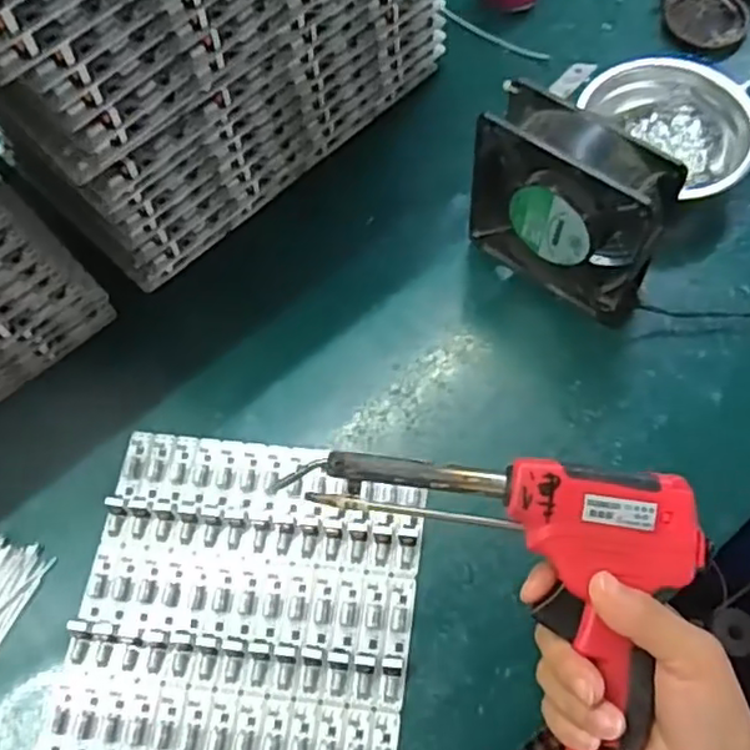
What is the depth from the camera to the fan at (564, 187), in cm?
48.4
